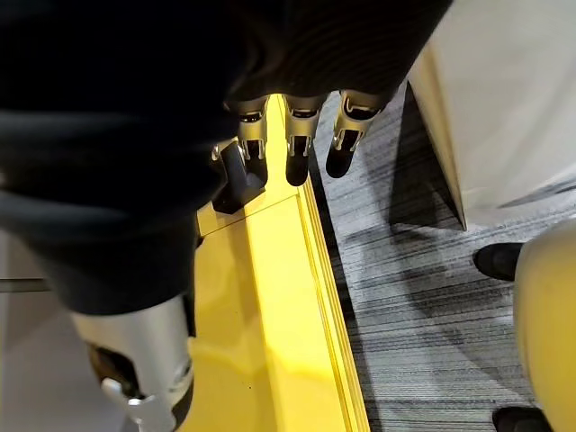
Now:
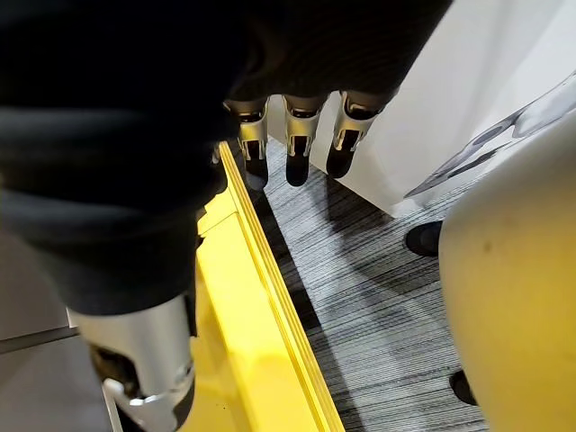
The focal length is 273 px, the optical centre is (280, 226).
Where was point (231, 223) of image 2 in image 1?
[290, 205]
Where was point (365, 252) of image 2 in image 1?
[424, 261]
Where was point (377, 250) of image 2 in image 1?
[438, 262]
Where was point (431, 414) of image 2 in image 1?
out of view
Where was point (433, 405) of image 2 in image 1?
out of view
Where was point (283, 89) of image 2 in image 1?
on the gripper
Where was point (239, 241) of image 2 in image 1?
[296, 225]
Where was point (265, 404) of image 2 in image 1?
[293, 393]
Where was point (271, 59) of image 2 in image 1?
on the gripper
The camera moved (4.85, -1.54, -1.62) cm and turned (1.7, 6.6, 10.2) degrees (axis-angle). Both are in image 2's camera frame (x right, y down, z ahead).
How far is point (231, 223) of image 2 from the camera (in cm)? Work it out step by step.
Same point in image 1: (290, 205)
Lens distortion: small
Without the rotation = (290, 205) rotated by (-1.7, -6.6, -10.2) degrees = (256, 214)
Parallax in x = 256 - 231 = 25 px
Pixels from centre = 256 - 280 = -24 px
Depth = (focal length × move right - pixels from centre × move ahead) / parallax = (273 × 4.85 - (-24) × (-1.62)) / 25 = (1324.05 - 38.88) / 25 = 1285.17 / 25 = 51.4 cm
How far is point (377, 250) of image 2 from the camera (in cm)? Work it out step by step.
Same point in image 1: (438, 262)
Lens distortion: small
Without the rotation = (438, 262) rotated by (-1.7, -6.6, -10.2) degrees = (403, 244)
Parallax in x = 403 - 377 = 26 px
Pixels from centre = 403 - 280 = 123 px
Depth = (focal length × move right - pixels from centre × move ahead) / parallax = (273 × 4.85 - 123 × (-1.62)) / 26 = (1324.05 - (-199.26)) / 26 = 1523.31 / 26 = 58.6 cm
